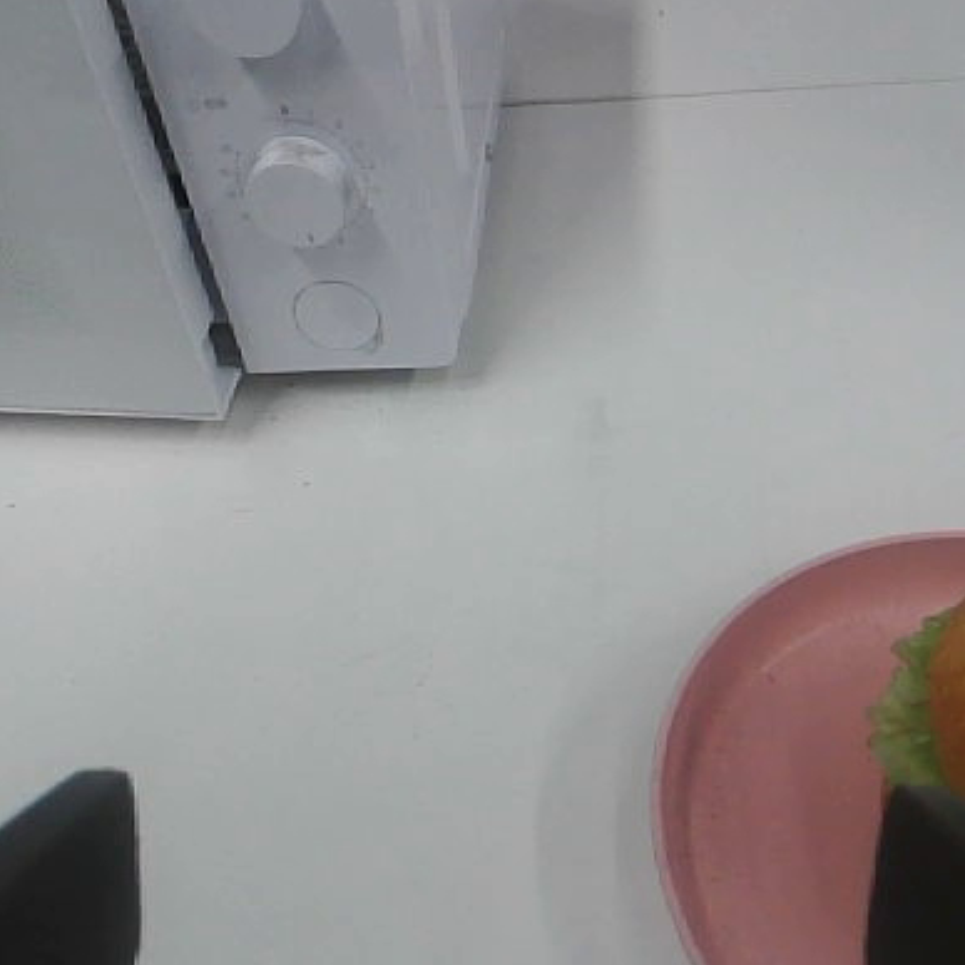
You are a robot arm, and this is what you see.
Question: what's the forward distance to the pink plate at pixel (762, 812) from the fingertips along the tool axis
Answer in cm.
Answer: 22

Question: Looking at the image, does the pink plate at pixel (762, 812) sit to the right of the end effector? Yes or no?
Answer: Yes

